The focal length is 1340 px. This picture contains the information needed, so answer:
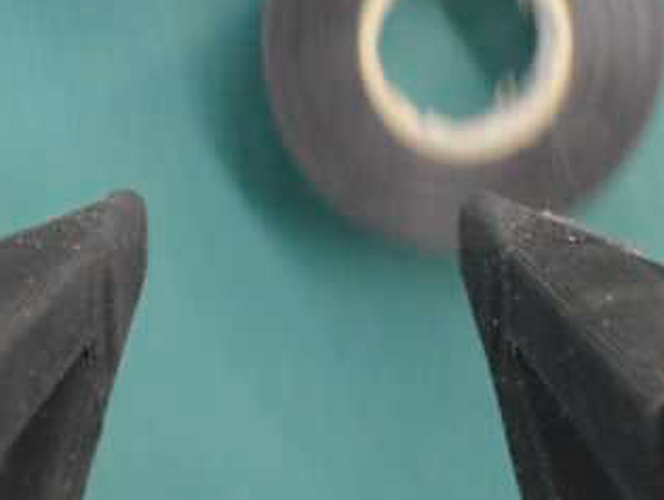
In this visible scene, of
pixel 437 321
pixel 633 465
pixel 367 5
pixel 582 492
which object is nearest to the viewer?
pixel 633 465

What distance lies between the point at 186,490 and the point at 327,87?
0.084m

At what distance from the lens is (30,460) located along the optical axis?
13.2 centimetres

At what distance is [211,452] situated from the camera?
26.0cm

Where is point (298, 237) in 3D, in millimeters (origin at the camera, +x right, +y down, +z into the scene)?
(-6, -2, 255)

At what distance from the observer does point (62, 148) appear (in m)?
0.249

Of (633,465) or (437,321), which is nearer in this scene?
(633,465)

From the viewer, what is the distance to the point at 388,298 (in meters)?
0.258

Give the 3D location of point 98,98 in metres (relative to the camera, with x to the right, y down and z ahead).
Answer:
(-0.044, -0.028, 0.249)

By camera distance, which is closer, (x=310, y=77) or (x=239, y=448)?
(x=310, y=77)

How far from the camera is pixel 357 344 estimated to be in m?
0.259

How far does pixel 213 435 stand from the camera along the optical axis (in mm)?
259

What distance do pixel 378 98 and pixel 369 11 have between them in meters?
0.015

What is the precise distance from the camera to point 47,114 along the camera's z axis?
248 mm

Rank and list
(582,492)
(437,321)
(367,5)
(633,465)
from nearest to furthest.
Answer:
1. (633,465)
2. (582,492)
3. (367,5)
4. (437,321)

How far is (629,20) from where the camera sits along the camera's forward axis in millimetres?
235

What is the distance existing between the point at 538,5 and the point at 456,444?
3.36 inches

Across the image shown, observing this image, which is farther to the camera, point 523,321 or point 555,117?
point 555,117

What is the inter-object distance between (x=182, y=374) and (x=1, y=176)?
0.051 meters

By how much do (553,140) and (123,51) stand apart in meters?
0.080

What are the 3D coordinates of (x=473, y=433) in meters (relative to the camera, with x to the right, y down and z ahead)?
(0.027, 0.035, 0.263)

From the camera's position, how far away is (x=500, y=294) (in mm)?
148

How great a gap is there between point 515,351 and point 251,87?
0.118m
